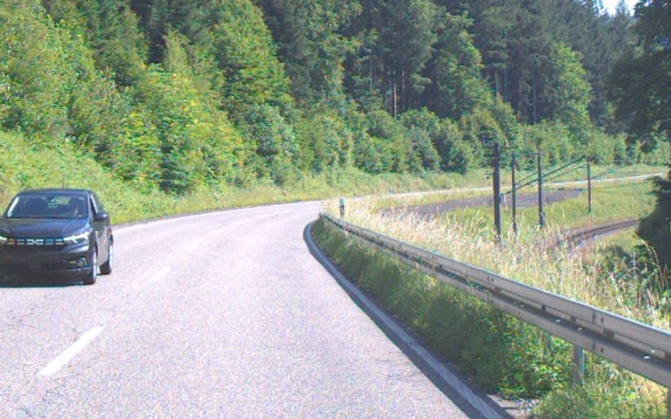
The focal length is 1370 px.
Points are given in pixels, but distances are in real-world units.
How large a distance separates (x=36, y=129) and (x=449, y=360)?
140 ft

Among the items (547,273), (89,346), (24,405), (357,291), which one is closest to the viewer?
(24,405)

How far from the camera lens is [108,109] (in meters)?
71.3

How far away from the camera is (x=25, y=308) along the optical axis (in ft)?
59.1

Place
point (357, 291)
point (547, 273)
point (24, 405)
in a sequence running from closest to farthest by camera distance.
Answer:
point (24, 405), point (547, 273), point (357, 291)

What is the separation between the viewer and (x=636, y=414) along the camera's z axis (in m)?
8.00

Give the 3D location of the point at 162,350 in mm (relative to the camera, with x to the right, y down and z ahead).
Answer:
(-1687, 1320, 13344)

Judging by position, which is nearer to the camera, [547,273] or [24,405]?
[24,405]

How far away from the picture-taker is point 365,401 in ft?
33.7

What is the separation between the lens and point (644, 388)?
9.18m

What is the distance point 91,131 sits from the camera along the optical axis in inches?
2612

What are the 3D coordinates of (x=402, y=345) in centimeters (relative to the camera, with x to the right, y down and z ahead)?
(68, 134, 1429)

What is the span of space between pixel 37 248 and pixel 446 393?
505 inches

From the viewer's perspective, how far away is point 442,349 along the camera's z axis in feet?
44.8

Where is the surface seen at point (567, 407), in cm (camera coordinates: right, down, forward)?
(152, 125, 920)

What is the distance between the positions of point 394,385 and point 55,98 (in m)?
47.3

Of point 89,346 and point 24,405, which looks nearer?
point 24,405

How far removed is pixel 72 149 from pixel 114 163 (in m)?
9.69

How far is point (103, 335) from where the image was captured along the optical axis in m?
14.5

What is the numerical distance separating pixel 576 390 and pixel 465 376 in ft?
8.30

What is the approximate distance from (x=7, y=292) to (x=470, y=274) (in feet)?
27.6

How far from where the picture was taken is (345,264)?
28.7 meters

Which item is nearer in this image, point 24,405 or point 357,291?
point 24,405
